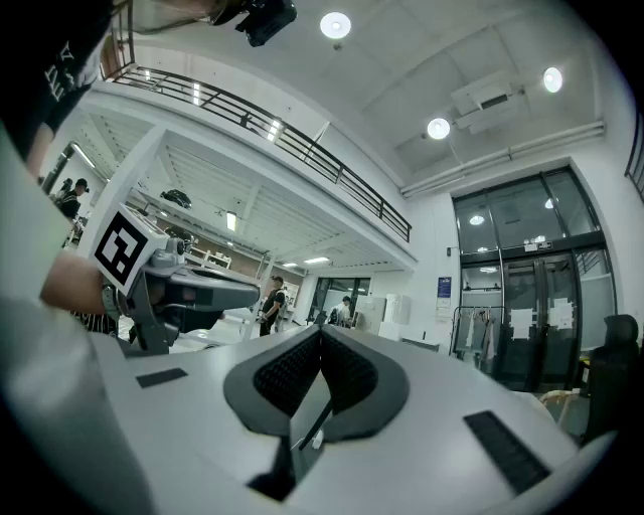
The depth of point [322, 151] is 2.43 m.
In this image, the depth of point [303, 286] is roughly 6.05 m.
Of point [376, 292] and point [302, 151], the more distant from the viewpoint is point [376, 292].
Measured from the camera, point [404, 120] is 2.77 m away.
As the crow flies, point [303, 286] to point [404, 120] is 6.32 m.
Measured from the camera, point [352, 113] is 2.88 m away.
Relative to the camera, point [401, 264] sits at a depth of 3.13 m.
